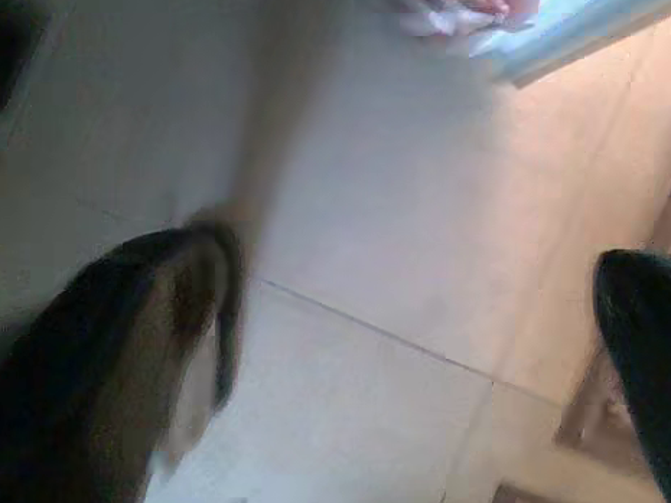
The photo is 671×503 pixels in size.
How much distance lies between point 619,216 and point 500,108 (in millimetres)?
189

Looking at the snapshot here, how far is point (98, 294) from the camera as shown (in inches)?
2.84

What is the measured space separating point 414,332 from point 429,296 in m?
0.043

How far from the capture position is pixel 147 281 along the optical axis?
7.5cm

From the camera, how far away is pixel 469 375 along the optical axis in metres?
0.665

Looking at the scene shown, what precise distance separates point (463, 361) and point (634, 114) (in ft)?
1.105

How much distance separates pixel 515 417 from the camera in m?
0.675

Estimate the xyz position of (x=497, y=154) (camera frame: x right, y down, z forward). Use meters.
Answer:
(0.178, -0.106, 0.632)

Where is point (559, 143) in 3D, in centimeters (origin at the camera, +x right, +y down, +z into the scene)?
(24.9, -12.1, 63.7)

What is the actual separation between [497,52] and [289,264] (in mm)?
317

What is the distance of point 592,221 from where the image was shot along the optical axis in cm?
65.4

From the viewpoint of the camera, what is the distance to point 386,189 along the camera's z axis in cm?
62.9

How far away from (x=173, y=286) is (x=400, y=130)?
1.831 feet

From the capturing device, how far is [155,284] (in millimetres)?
76

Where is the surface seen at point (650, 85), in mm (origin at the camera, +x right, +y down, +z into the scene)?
(352, -185, 630)

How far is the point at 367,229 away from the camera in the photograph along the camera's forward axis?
634 millimetres

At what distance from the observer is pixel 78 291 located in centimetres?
7.2

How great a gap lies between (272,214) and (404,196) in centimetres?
14.4
